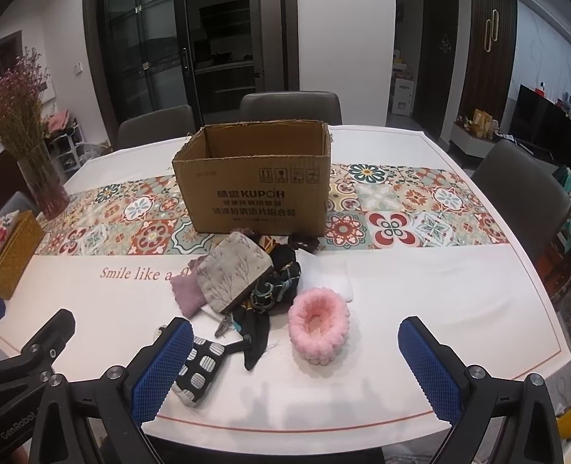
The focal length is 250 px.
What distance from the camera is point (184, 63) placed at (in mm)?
1341

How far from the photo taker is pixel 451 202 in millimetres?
479

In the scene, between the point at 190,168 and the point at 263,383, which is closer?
the point at 263,383

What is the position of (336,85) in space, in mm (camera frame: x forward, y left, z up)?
(1386, -313, 948)

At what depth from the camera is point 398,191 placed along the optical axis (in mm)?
515

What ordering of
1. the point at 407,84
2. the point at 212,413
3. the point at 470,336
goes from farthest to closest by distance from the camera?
1. the point at 407,84
2. the point at 470,336
3. the point at 212,413

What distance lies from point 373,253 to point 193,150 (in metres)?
0.35

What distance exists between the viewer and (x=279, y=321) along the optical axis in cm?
31.2

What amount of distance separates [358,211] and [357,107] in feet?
4.38

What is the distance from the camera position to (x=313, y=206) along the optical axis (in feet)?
1.22

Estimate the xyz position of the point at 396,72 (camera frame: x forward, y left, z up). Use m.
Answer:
(2.965, -1.653, 2.468)

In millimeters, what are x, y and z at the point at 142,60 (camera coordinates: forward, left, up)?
(1299, 1064, 1287)

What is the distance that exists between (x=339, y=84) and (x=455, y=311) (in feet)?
5.00

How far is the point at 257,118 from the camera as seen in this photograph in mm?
853

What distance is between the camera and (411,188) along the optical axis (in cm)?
52.0

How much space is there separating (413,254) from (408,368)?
0.20 m

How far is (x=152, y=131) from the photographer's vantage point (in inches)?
33.68

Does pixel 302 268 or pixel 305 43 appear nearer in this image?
pixel 302 268

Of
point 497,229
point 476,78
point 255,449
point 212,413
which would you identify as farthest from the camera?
point 476,78

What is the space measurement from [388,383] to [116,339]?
383 millimetres

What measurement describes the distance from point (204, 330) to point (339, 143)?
2.040ft

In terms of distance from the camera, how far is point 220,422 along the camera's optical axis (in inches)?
8.48

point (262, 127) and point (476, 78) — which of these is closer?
point (262, 127)
